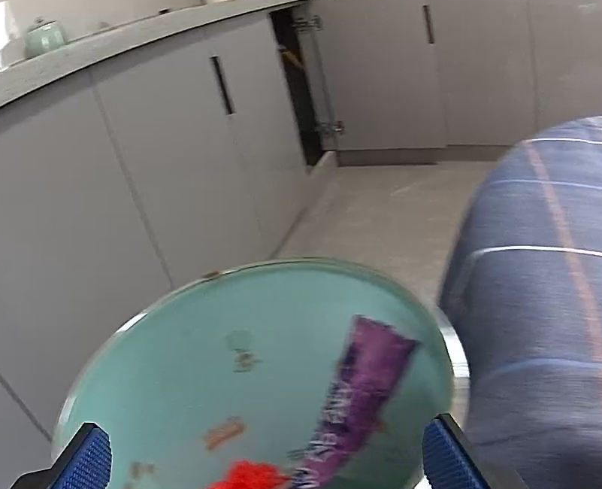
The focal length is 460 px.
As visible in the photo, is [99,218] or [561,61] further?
[561,61]

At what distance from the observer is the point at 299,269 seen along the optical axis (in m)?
0.32

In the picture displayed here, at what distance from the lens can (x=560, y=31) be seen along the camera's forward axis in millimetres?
1405

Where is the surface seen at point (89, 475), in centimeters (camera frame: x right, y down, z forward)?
(-4.8, 5.2, 8.9)

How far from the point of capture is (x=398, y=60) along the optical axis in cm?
168.7

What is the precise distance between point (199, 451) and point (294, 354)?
0.11m

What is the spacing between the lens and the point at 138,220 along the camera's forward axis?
81.0cm

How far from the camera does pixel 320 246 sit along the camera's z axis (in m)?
1.50

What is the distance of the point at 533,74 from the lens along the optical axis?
5.051 ft

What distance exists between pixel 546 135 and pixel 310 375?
1.045ft

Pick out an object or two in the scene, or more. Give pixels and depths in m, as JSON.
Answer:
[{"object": "teal trash bin", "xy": [192, 350], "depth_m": 0.327}, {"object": "purple wrapper", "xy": [355, 402], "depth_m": 0.273}]

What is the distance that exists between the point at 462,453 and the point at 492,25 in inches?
70.39

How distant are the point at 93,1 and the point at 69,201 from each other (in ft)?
3.65

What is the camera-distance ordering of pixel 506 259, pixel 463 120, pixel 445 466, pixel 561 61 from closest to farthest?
pixel 445 466, pixel 506 259, pixel 561 61, pixel 463 120

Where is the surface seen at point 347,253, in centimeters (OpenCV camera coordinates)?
(14.4, 2.8, 143.3)

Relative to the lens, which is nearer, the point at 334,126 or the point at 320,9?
the point at 320,9

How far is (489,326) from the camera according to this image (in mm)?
215

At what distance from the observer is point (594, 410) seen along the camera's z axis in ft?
0.48
